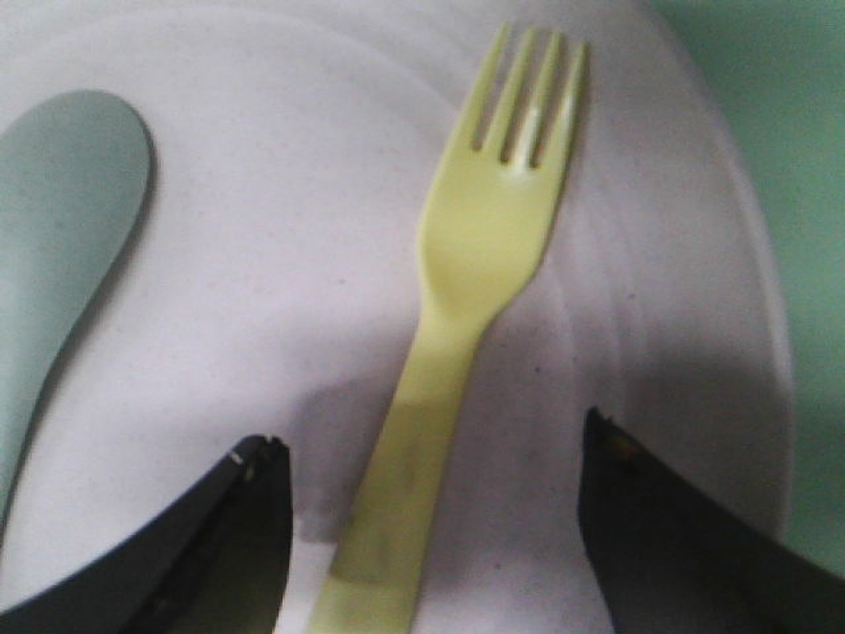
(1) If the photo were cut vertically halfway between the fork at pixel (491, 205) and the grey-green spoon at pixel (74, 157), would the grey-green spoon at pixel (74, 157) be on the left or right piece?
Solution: left
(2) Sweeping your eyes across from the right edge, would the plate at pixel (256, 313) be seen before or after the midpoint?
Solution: after
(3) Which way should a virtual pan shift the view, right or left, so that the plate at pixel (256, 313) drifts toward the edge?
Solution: right
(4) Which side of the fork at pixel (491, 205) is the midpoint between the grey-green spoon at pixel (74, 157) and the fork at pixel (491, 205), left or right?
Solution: left
